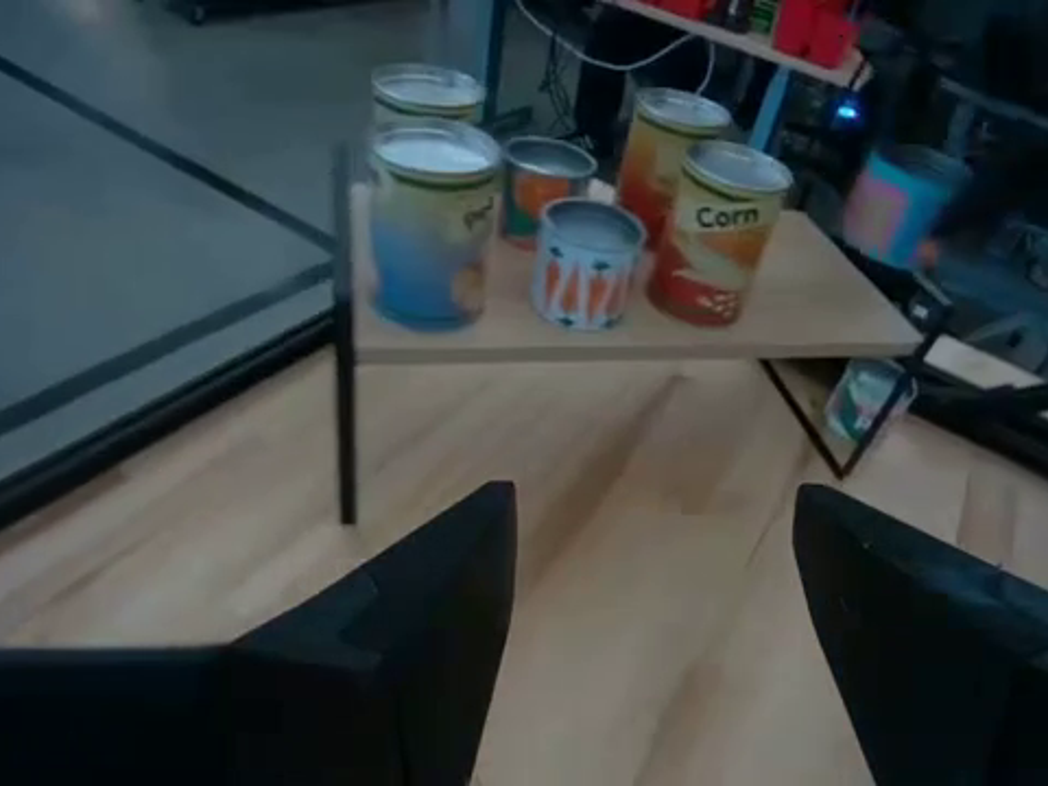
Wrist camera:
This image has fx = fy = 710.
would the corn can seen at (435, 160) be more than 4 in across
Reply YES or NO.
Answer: NO
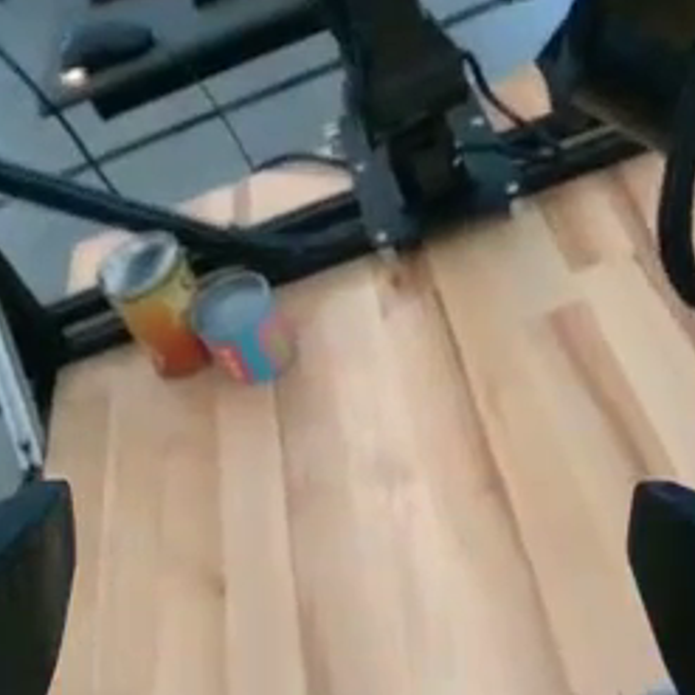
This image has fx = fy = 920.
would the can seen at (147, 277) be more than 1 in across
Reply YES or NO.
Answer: YES
